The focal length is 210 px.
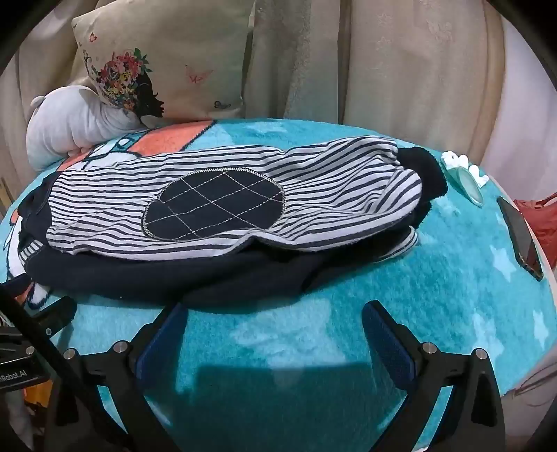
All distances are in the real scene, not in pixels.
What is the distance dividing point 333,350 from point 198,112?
36.2 centimetres

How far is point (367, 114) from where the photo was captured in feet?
0.969

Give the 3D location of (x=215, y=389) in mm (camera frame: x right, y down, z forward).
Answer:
(-28, 72, 80)

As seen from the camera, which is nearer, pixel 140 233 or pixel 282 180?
pixel 140 233

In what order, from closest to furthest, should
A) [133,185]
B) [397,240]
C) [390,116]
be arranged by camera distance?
[397,240] → [133,185] → [390,116]

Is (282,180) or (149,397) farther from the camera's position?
(282,180)

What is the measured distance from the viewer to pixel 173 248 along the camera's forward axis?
0.107m

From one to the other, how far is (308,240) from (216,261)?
0.152 ft

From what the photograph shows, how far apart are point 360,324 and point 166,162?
0.651ft

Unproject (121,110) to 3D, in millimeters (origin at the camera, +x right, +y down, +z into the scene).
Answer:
(-282, -236, 261)

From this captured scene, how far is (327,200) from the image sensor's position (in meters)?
0.137

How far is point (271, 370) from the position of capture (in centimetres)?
8.8

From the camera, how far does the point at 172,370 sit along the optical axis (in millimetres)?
84

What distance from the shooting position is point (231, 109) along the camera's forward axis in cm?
31.1

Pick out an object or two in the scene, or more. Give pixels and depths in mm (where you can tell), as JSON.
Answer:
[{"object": "phone", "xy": [520, 240]}, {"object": "pants", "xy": [226, 215], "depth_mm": 142}]

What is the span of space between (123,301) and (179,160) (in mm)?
129

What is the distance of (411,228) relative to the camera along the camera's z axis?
4.41 inches

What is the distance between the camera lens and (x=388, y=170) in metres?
0.118
